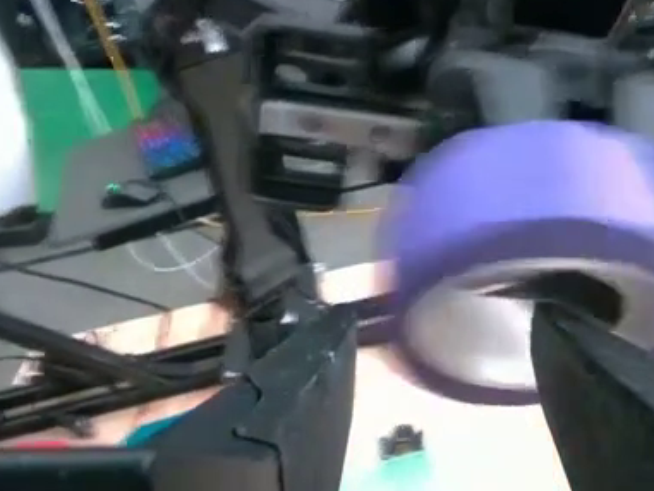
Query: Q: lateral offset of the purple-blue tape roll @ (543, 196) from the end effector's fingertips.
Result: With respect to the gripper tips, the lateral displacement of the purple-blue tape roll @ (543, 196) is 13 mm right.
